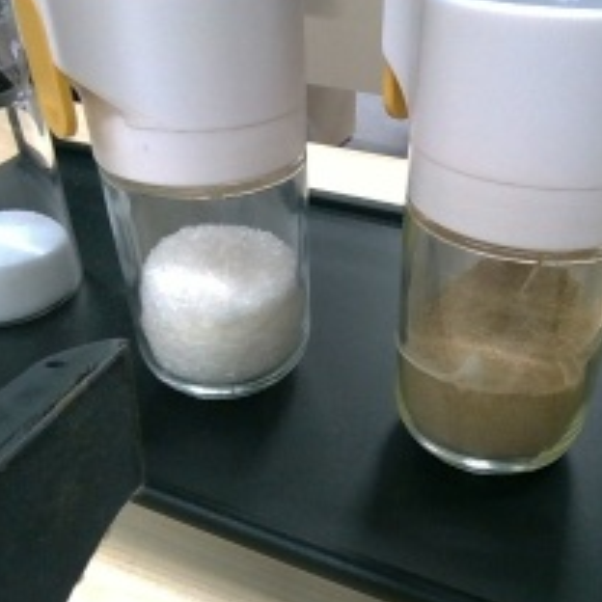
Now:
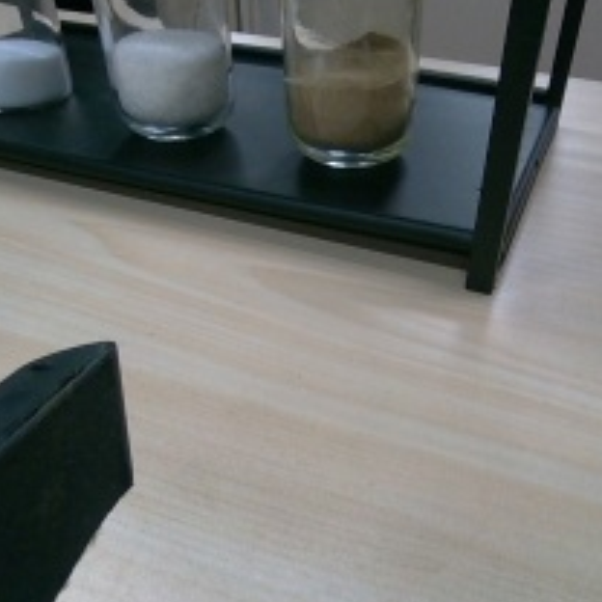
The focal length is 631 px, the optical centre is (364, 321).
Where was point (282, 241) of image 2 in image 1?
out of view
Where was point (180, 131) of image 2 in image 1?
[235, 386]
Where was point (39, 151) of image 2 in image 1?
hidden
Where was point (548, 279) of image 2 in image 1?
out of view
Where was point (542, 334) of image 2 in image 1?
out of view
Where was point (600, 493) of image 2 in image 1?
out of view
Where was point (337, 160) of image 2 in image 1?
[474, 465]
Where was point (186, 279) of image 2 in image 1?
out of view
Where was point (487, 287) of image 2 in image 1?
out of view
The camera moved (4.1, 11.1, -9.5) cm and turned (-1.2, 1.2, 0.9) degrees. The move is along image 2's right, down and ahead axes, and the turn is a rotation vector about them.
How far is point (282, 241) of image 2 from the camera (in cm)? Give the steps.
Match in image 1: out of view, so can't triangulate
Depth ~ 25.9 cm
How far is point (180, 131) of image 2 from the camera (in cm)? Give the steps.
Match in image 1: (235, 386)
Lens distortion: small
Without the rotation = (235, 386) rotated by (1.2, -1.2, -0.9) degrees = (222, 375)
Parallax in y = 375 - 131 = 244 px
Pixels from centre = 375 - 321 = 54 px
Depth = (focal length * move down - pixels from centre * move ahead) / parallax = (631 * 11.1 - 54 * (-9.5)) / 244 = (7004.1 - (-513)) / 244 = 7517.1 / 244 = 30.8 cm
